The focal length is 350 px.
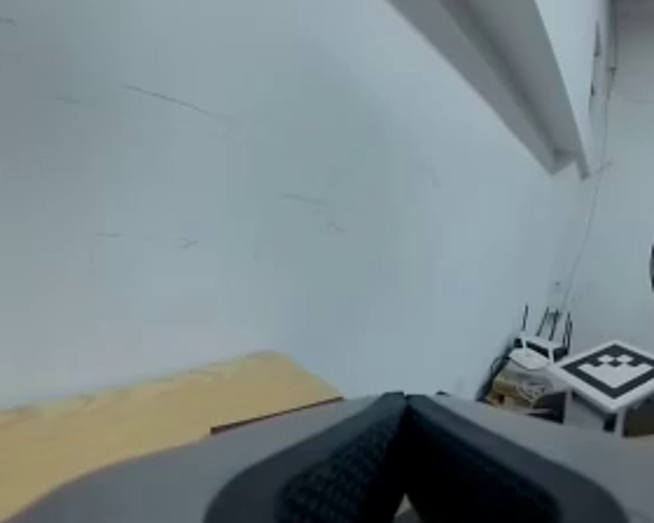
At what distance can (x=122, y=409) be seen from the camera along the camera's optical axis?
0.354 m

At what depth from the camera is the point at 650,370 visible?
152 millimetres

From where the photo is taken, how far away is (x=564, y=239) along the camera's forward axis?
2.251 metres

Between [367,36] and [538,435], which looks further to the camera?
[367,36]

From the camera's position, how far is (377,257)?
0.684 m

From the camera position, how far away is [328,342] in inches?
25.31

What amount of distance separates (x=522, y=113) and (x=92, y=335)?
1.415 meters

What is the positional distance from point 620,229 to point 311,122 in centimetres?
259.2

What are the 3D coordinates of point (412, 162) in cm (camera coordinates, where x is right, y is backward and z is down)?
(17.1, -68.7, -20.4)

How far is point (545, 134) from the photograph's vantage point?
1.450 metres

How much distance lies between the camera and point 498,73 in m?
0.895

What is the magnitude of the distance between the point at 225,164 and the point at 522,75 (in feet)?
3.483

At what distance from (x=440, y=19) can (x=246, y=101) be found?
0.513 metres

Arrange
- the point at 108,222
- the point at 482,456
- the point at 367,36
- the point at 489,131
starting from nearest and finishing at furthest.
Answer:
the point at 482,456
the point at 108,222
the point at 367,36
the point at 489,131

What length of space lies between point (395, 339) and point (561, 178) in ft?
5.943

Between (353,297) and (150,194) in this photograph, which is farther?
(353,297)

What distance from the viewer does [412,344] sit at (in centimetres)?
89.5

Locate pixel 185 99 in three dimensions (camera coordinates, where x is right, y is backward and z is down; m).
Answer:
(-0.158, -0.356, -0.170)

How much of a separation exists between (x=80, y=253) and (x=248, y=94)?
25.5 centimetres

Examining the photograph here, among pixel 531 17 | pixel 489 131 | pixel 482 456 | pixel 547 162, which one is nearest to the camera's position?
pixel 482 456

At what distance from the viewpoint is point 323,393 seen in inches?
17.70

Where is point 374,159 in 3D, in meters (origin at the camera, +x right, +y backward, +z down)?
(0.082, -0.603, -0.180)

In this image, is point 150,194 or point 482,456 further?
point 150,194
